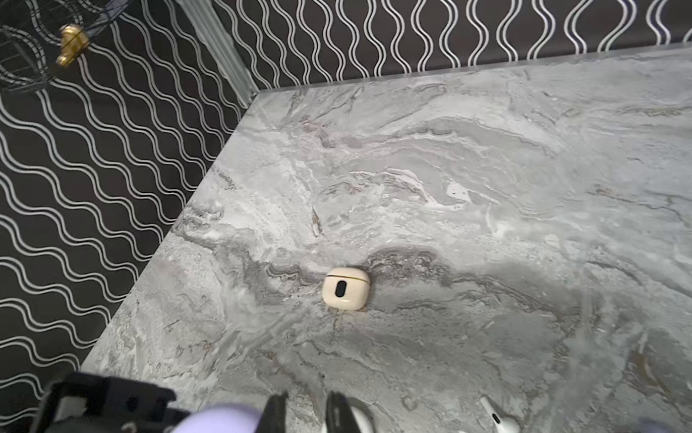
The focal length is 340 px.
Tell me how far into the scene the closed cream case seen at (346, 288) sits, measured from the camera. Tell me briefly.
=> Maybe 0.379 m.
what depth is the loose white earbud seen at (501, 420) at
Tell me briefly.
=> Its depth is about 0.283 m.
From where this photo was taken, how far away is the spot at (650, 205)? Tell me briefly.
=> Maybe 0.359 m.
